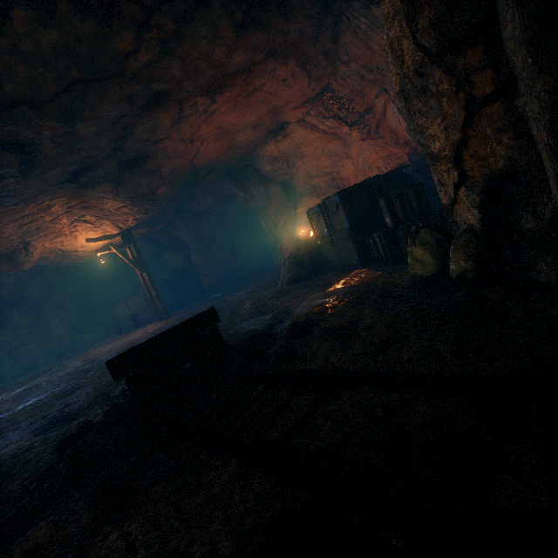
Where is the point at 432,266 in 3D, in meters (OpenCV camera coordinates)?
(1.85, -0.15, 3.37)

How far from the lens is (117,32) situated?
13.2 ft

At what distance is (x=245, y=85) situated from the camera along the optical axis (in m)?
6.62

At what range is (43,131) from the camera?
16.7ft

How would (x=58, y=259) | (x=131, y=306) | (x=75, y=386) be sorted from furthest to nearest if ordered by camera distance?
(x=131, y=306) > (x=58, y=259) > (x=75, y=386)

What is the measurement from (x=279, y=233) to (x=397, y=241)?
26.7 feet

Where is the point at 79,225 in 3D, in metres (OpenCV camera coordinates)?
(-8.11, -2.18, 11.36)

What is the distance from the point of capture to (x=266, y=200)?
13.2 metres

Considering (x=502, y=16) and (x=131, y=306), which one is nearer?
(x=502, y=16)

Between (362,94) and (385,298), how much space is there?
7.16 meters

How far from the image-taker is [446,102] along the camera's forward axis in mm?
2520

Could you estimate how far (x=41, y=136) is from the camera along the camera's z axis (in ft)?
17.1

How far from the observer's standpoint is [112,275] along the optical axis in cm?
1903

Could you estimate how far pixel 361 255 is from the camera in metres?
6.36

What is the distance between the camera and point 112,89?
16.1 feet

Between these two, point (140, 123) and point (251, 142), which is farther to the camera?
point (251, 142)

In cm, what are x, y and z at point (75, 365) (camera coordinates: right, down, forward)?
(-721, 307, 988)

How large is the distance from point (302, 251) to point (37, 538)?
7.43 metres

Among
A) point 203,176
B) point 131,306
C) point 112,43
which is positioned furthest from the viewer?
point 131,306

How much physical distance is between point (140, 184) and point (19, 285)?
43.9ft

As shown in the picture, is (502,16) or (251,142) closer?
(502,16)

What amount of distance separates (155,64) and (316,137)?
6.42 m

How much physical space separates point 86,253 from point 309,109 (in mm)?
12259
